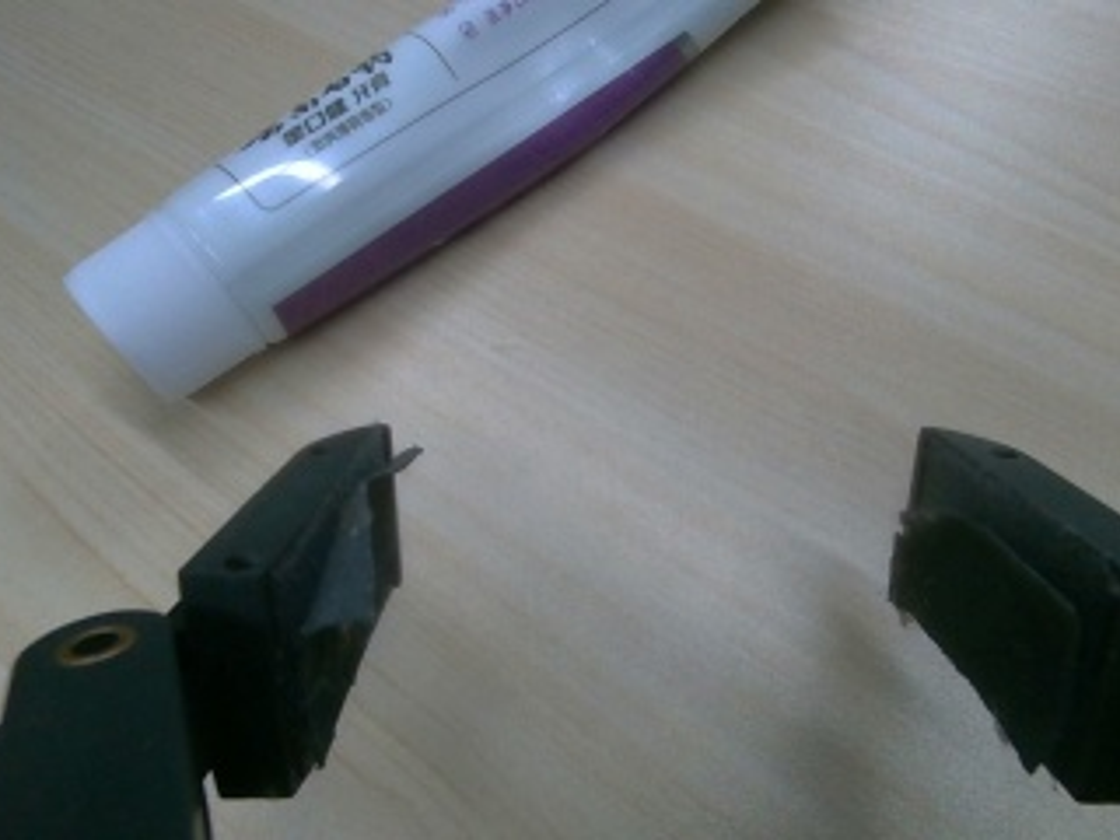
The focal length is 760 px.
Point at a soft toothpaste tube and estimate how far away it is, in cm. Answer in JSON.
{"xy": [505, 82], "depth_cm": 14.4}
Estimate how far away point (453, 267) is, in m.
0.15
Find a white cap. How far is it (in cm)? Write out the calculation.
Location: (155, 302)
Edges: (118, 348), (211, 273)
Span in pixels = sqrt((211 - 118)^2 + (348 - 273)^2) = 119 px
Real span ≈ 1.9 cm
Depth = focal length * real span / span in pixels = 760 * 1.9 / 119 = 12.1 cm
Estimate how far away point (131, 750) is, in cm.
5.0
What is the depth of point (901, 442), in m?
0.13
